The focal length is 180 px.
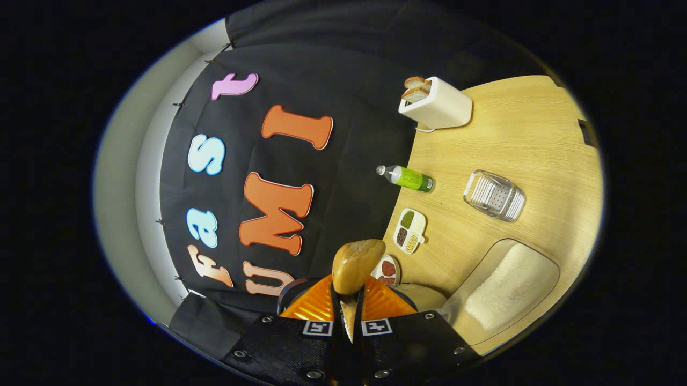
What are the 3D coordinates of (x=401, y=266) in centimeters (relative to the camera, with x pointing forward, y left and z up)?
(60.5, -23.1, -31.5)

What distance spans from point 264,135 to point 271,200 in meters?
0.319

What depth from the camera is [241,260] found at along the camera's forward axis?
2.363 ft

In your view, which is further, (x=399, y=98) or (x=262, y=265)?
(x=262, y=265)

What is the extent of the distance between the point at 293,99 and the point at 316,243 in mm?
751

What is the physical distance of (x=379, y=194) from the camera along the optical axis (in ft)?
2.497

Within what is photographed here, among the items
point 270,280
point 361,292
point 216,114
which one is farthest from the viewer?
point 270,280

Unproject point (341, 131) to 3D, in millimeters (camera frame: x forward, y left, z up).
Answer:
(682, 12, 316)

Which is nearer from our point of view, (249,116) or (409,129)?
(249,116)

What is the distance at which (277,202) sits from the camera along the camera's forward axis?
0.687 m

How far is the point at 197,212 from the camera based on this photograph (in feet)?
2.122

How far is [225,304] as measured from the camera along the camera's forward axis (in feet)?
2.550

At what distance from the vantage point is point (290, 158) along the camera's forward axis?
67.2 cm

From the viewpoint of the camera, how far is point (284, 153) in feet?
2.177

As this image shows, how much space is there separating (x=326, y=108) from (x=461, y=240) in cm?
74.5

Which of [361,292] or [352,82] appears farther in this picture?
[352,82]

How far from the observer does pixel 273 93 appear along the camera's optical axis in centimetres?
59.3

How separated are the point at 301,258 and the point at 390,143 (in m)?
0.744

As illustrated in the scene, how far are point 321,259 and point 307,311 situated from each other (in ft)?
2.490

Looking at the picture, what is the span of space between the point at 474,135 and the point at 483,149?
0.222 feet

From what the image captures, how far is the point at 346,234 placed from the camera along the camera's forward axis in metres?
0.773

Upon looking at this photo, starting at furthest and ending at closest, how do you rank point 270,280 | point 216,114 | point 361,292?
1. point 270,280
2. point 216,114
3. point 361,292

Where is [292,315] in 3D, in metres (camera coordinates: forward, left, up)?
(0.073, 0.030, -0.077)
